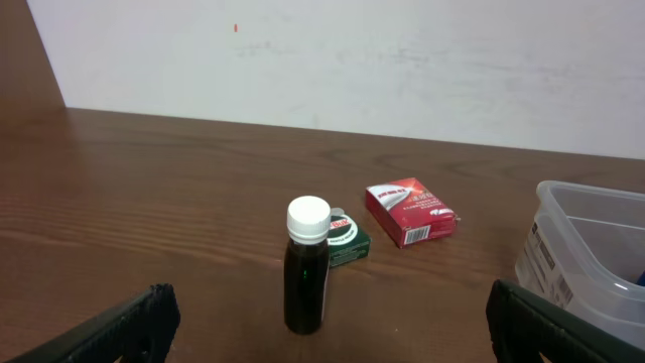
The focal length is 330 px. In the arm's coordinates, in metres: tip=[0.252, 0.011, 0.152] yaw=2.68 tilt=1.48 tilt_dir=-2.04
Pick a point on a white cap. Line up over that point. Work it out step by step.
White cap: pixel (308, 219)
Going straight down, the gripper lands: below the image
Gap right in the image ≈ -0.005 m
Gap up in the image ≈ 0.105 m
Image right, in the arm's axes = (cos(yaw), sin(yaw)) = (cos(2.68), sin(2.68)) = (-0.895, 0.445)
Image up, in the arm's axes = (-sin(yaw), cos(yaw)) = (-0.445, -0.895)
Move = gap right × image right + gap up × image up = -0.005 × (-0.895, 0.445) + 0.105 × (-0.445, -0.895) = (-0.042, -0.096) m
New position = tip + move = (0.252, 0.011) + (-0.042, -0.096) = (0.210, -0.085) m
Length of the move = √((-0.042)² + (-0.096)²) = 0.105 m
Lined up to begin with (within 0.02 m)? 0.105 ≥ 0.02, so no
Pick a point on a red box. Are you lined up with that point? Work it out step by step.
Red box: pixel (408, 213)
Going straight down, the gripper lands: below the image
Gap right in the image ≈ 0.103 m
Gap up in the image ≈ 0.224 m
Image right, in the arm's axes = (cos(yaw), sin(yaw)) = (cos(2.68), sin(2.68)) = (-0.895, 0.445)
Image up, in the arm's axes = (-sin(yaw), cos(yaw)) = (-0.445, -0.895)
Move = gap right × image right + gap up × image up = 0.103 × (-0.895, 0.445) + 0.224 × (-0.445, -0.895) = (-0.192, -0.155) m
New position = tip + move = (0.252, 0.011) + (-0.192, -0.155) = (0.060, -0.144) m
Length of the move = √((-0.192)² + (-0.155)²) = 0.247 m
Lined up (within 0.02 m)? 0.247 ≥ 0.02, so no
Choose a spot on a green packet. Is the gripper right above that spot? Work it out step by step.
Green packet: pixel (348, 239)
Going straight down, the gripper lands: below the image
Gap right in the image ≈ 0.035 m
Gap up in the image ≈ 0.183 m
Image right, in the arm's axes = (cos(yaw), sin(yaw)) = (cos(2.68), sin(2.68)) = (-0.895, 0.445)
Image up, in the arm's axes = (-sin(yaw), cos(yaw)) = (-0.445, -0.895)
Move = gap right × image right + gap up × image up = 0.035 × (-0.895, 0.445) + 0.183 × (-0.445, -0.895) = (-0.113, -0.148) m
New position = tip + move = (0.252, 0.011) + (-0.113, -0.148) = (0.139, -0.137) m
Length of the move = √((-0.113)² + (-0.148)²) = 0.186 m
Lined up (within 0.02 m)? 0.186 ≥ 0.02, so no
